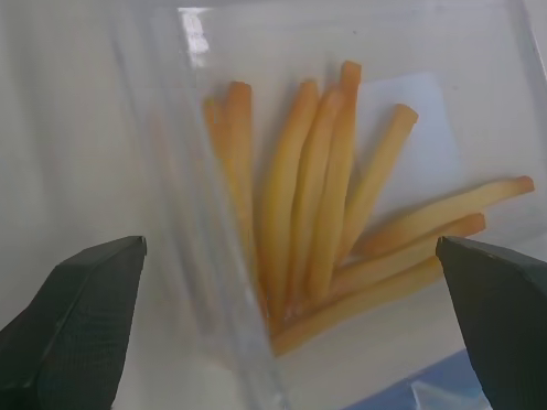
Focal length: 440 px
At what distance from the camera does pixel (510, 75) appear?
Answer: Pixel (510, 75) has a depth from the camera of 18.5 centimetres.
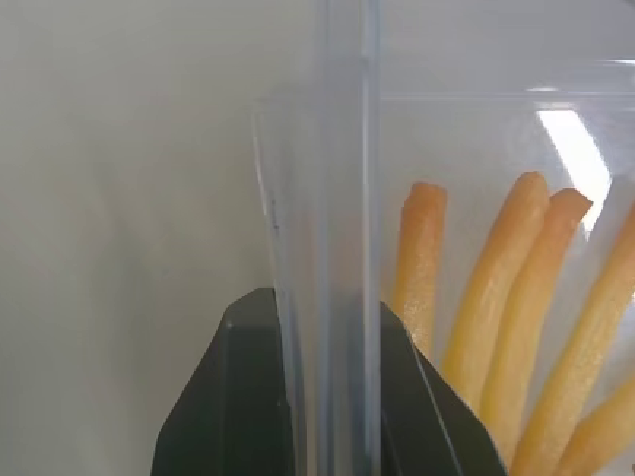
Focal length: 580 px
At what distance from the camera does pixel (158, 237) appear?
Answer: Pixel (158, 237) has a depth from the camera of 15.5 centimetres.
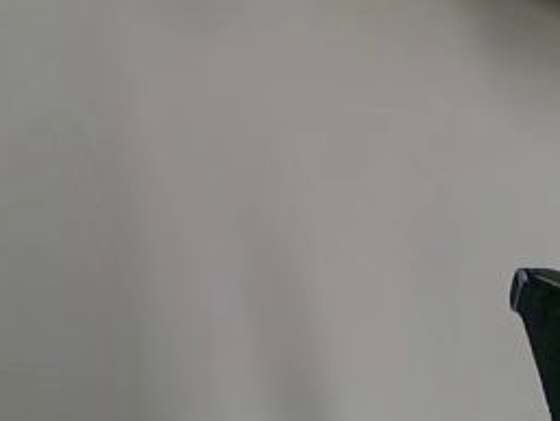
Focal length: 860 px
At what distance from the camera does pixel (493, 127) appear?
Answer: Pixel (493, 127) has a depth from the camera of 24.6 centimetres.
